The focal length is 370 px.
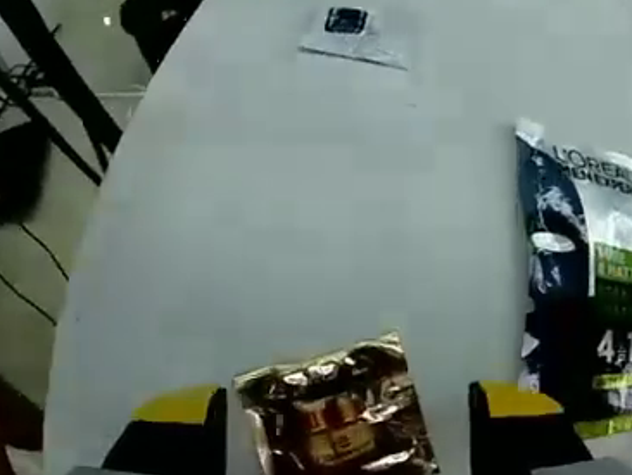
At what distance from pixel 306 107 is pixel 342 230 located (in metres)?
0.063

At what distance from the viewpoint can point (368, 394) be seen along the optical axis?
0.414 feet

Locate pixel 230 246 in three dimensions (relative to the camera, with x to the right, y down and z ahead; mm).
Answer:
(-35, 4, 145)

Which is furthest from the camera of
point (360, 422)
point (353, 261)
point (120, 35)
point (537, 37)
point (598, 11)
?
point (120, 35)

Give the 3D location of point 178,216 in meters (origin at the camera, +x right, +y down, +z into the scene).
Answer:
(-0.059, -0.008, 0.149)

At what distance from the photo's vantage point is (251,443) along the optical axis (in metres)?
0.121

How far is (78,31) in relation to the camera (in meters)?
1.204

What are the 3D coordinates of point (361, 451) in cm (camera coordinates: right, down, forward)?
(1.6, 8.1, 11.9)

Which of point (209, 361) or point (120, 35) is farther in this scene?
point (120, 35)

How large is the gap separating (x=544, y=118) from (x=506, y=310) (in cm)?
11.2

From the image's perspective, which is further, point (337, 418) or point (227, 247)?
point (227, 247)

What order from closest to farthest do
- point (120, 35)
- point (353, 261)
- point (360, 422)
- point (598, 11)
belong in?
point (360, 422)
point (353, 261)
point (598, 11)
point (120, 35)

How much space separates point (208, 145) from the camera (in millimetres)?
159

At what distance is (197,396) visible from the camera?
3.79 inches

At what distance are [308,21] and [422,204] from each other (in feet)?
0.418

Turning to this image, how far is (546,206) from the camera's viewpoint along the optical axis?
146 mm

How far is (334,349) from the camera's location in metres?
0.132

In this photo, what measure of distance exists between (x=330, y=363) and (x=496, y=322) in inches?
2.73

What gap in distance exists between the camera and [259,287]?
0.459 ft

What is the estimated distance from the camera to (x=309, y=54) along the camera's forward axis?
17.7 cm

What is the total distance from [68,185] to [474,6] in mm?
1200

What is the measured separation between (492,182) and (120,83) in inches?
52.66

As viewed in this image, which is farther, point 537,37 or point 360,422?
point 537,37
